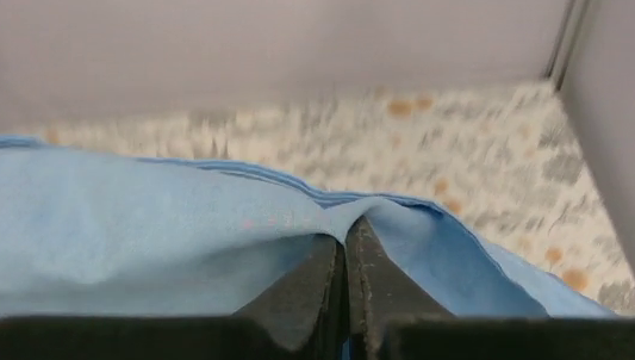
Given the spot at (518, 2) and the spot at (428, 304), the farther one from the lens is the spot at (518, 2).
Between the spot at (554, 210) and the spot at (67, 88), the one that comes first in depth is the spot at (554, 210).
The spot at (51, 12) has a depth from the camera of 28.6 inches.
